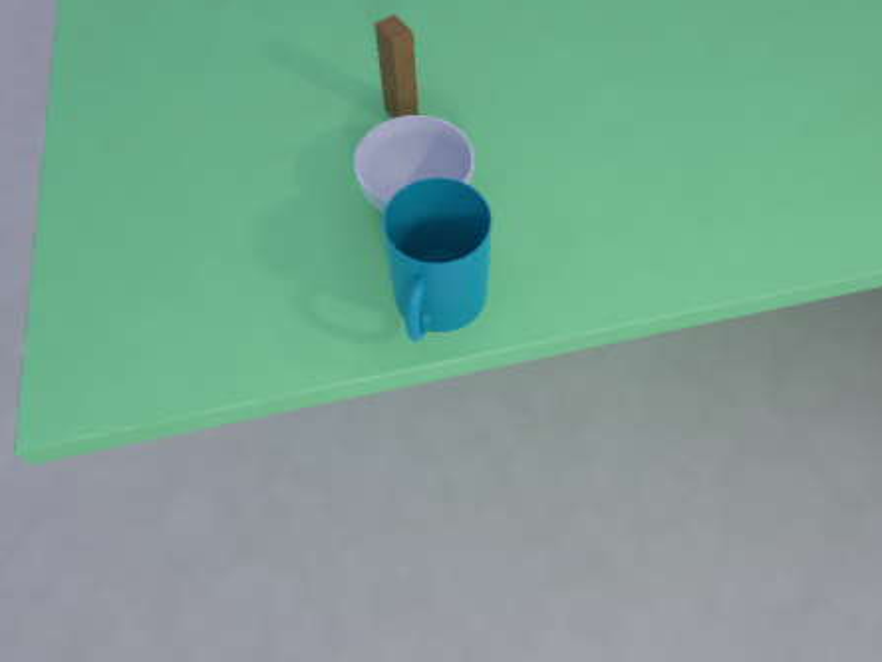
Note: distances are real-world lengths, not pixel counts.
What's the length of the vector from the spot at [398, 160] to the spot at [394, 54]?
about 94 mm
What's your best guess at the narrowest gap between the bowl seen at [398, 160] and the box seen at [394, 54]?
about 38 mm
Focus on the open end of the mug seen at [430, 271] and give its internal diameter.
about 78 mm
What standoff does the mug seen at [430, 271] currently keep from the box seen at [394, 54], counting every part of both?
about 153 mm
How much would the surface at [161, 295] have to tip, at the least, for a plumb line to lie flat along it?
about 90 degrees
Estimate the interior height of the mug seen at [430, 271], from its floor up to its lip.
about 93 mm
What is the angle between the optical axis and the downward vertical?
about 29 degrees
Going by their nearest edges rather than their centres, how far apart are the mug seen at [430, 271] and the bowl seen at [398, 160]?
about 12 mm
